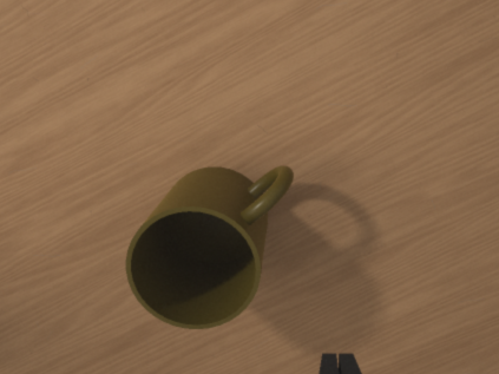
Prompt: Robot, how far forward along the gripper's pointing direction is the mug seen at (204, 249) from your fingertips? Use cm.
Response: 22.2 centimeters

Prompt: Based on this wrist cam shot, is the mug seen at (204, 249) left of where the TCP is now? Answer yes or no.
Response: yes

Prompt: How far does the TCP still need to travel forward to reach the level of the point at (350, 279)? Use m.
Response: 0.228 meters

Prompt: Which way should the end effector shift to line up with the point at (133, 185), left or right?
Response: left

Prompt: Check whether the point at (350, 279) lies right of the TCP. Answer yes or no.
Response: yes

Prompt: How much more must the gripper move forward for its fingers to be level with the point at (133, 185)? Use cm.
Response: 22.6 centimeters

